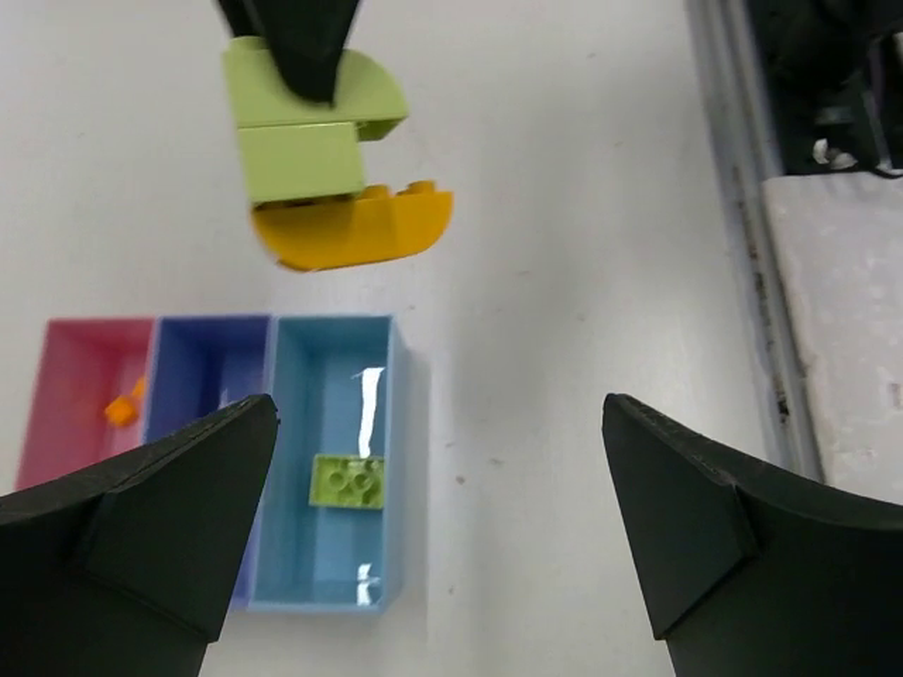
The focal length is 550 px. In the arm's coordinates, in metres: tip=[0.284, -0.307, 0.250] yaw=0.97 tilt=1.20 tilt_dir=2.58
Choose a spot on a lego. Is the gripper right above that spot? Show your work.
Lego: at (346, 480)
Where the gripper would land: (477, 477)
Offset right in the picture ≈ -0.083 m
Offset up in the picture ≈ -0.003 m
Picture right, in the arm's axes = (cos(yaw), sin(yaw)) = (cos(0.97), sin(0.97)) = (0.565, 0.825)
Picture up, in the arm's axes = (-sin(yaw), cos(yaw)) = (-0.825, 0.565)
Move = offset right × picture right + offset up × picture up = -0.083 × (0.565, 0.825) + (-0.003) × (-0.825, 0.565) = (-0.044, -0.070) m
Target = tip + move = (0.284, -0.307) + (-0.044, -0.070) = (0.240, -0.377) m
Length of the move = √((-0.044)² + (-0.070)²) = 0.083 m
Lined up (within 0.02 m)? 0.083 ≥ 0.02, so no
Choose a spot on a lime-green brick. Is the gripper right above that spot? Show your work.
Lime-green brick: at (292, 161)
Where the gripper would land: (477, 477)
Offset right in the picture ≈ -0.037 m
Offset up in the picture ≈ 0.063 m
Picture right, in the arm's axes = (cos(yaw), sin(yaw)) = (cos(0.97), sin(0.97)) = (0.565, 0.825)
Picture up, in the arm's axes = (-sin(yaw), cos(yaw)) = (-0.825, 0.565)
Move = offset right × picture right + offset up × picture up = -0.037 × (0.565, 0.825) + 0.063 × (-0.825, 0.565) = (-0.073, 0.005) m
Target = tip + move = (0.284, -0.307) + (-0.073, 0.005) = (0.211, -0.302) m
Length of the move = √((-0.073)² + 0.005²) = 0.073 m
Lined up (within 0.02 m)? 0.073 ≥ 0.02, so no
